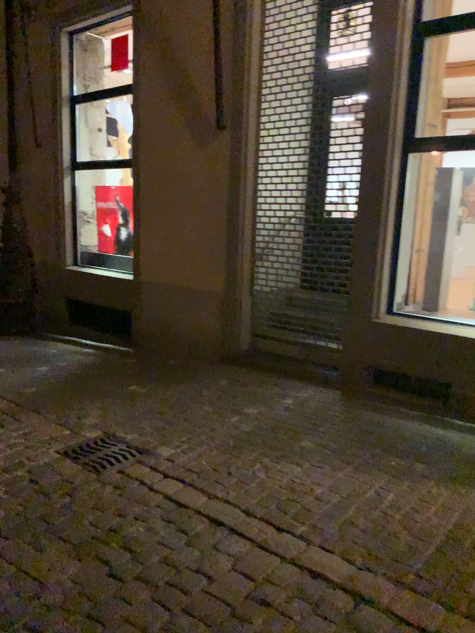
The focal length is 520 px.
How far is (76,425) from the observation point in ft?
12.5

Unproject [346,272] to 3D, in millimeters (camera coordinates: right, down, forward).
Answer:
(958, -328, 4566)

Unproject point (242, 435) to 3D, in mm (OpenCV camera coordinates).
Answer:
(40, 855, 3562)

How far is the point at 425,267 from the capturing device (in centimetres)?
419

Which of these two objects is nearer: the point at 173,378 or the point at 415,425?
the point at 415,425

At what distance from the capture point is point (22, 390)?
4.54m

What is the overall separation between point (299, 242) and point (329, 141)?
36.5 inches

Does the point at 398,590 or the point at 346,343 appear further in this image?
the point at 346,343

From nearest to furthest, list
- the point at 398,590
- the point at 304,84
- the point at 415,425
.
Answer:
the point at 398,590, the point at 415,425, the point at 304,84

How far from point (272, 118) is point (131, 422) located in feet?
9.94

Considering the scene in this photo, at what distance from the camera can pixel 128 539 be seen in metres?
2.42

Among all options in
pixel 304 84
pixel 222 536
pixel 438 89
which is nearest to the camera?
pixel 222 536

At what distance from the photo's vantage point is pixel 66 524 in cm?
254

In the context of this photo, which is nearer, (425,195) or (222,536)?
(222,536)

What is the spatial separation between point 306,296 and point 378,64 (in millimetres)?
2022

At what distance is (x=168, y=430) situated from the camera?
3.68 metres

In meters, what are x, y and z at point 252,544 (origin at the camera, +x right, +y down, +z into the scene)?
(0.07, 1.07, 2.39)

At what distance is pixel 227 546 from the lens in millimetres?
2373

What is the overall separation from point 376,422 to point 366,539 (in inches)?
54.8

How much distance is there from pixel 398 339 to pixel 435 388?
1.54 ft

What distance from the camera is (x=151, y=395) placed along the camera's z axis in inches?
172

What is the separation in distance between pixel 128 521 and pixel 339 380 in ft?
8.25

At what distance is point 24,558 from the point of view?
7.38 feet
